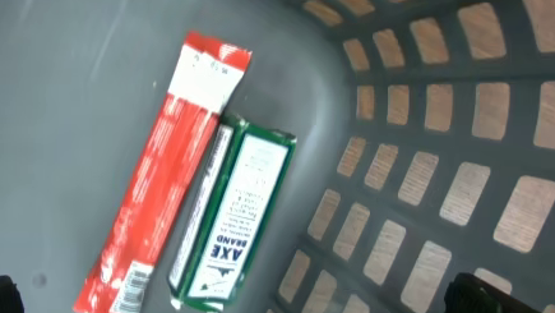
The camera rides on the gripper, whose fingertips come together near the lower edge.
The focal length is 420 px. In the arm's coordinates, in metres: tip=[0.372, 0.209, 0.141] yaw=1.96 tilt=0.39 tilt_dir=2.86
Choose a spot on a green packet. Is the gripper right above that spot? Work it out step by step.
Green packet: pixel (253, 150)
Where the gripper would land: (175, 182)
Error right in the picture ≈ 0.035 m
Error up in the picture ≈ 0.019 m
Picture right, in the arm's axes = (cos(yaw), sin(yaw)) = (cos(1.96), sin(1.96)) = (-0.379, 0.925)
Picture up, in the arm's axes = (-sin(yaw), cos(yaw)) = (-0.925, -0.379)
Move = error right × picture right + error up × picture up = 0.035 × (-0.379, 0.925) + 0.019 × (-0.925, -0.379) = (-0.031, 0.025) m
Goal = tip + move = (0.372, 0.209) + (-0.031, 0.025) = (0.341, 0.234) m
Distance to move = √((-0.031)² + 0.025²) = 0.040 m
Lined up (within 0.02 m)? 0.040 ≥ 0.02, so no
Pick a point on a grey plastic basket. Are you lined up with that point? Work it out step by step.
Grey plastic basket: pixel (448, 61)
Where the gripper would land: (175, 182)
Error right in the picture ≈ 0.103 m
Error up in the picture ≈ 0.059 m
Picture right, in the arm's axes = (cos(yaw), sin(yaw)) = (cos(1.96), sin(1.96)) = (-0.379, 0.925)
Picture up, in the arm's axes = (-sin(yaw), cos(yaw)) = (-0.925, -0.379)
Move = error right × picture right + error up × picture up = 0.103 × (-0.379, 0.925) + 0.059 × (-0.925, -0.379) = (-0.094, 0.073) m
Goal = tip + move = (0.372, 0.209) + (-0.094, 0.073) = (0.278, 0.282) m
Distance to move = √((-0.094)² + 0.073²) = 0.119 m
Lined up (within 0.02 m)? 0.119 ≥ 0.02, so no
